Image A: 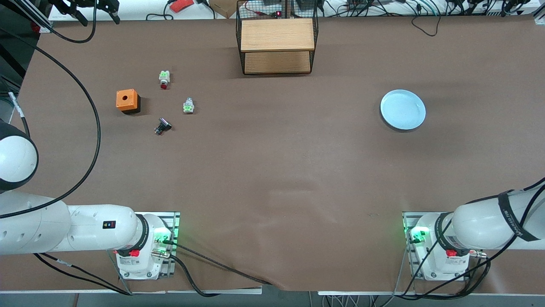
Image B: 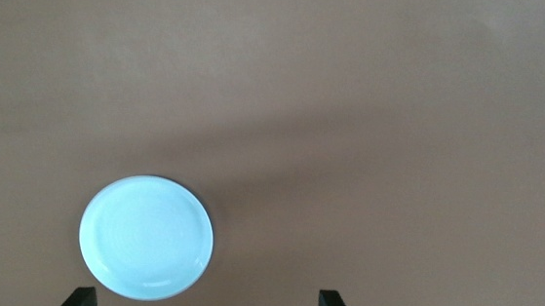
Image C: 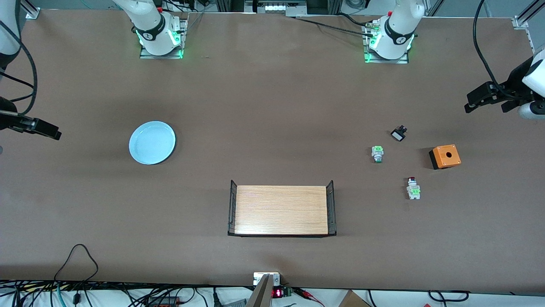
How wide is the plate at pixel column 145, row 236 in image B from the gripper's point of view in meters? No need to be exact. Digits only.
0.19
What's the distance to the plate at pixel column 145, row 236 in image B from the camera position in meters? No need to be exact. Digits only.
0.54
